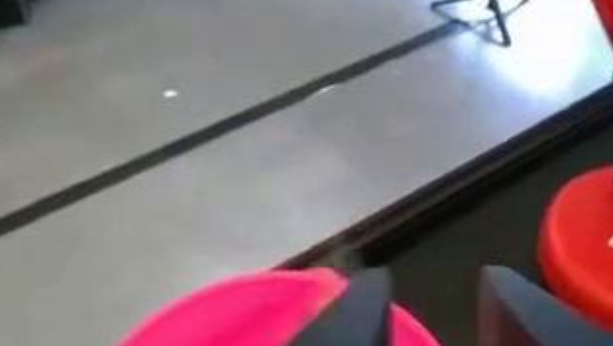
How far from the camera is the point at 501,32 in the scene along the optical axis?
86.61 inches

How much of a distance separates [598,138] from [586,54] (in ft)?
5.811

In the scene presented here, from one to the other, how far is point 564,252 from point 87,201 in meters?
1.522

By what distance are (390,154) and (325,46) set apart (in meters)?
0.622

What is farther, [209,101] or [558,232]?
[209,101]

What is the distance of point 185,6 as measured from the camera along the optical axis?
250.3 cm

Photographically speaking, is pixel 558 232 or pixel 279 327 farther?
pixel 558 232

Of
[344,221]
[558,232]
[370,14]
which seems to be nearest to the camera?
[558,232]

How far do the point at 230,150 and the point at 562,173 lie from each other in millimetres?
1420

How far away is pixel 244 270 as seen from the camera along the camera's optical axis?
149.7 centimetres

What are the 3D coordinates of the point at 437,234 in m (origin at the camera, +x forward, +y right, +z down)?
(0.437, 0.091, 0.043)

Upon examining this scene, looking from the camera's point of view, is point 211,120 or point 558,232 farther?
point 211,120

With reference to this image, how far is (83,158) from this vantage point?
6.087 feet

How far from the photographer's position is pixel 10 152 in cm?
190.0

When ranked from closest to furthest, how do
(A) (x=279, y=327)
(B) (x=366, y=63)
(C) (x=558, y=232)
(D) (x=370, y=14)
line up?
(A) (x=279, y=327), (C) (x=558, y=232), (B) (x=366, y=63), (D) (x=370, y=14)

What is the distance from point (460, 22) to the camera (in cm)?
227.9

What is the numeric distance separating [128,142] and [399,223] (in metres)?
1.583

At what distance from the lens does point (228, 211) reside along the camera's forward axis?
1.651 metres

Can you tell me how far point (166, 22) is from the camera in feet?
7.977

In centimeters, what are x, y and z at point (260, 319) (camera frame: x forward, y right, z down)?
(27.3, -1.9, 6.3)

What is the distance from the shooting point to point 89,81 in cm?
215.9

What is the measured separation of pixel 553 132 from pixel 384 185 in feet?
3.890

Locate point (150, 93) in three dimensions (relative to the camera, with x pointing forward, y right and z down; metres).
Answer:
(2.077, -0.493, -0.253)
